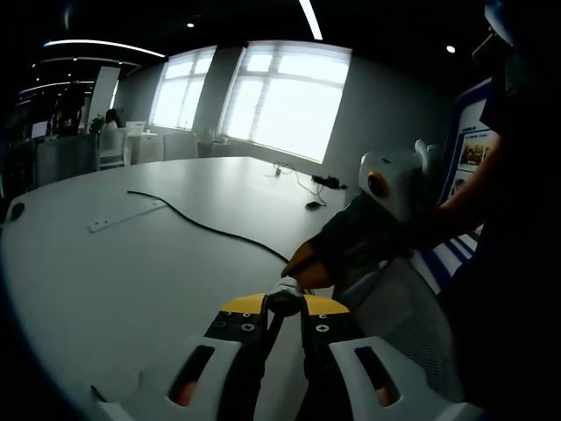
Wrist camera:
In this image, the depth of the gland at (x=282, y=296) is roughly 10.6 centimetres.
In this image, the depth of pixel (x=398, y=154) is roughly 13.9 centimetres.
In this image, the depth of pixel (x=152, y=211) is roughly 48.4 centimetres.
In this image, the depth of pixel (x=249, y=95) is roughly 257.8 centimetres.
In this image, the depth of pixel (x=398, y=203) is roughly 13.8 centimetres.
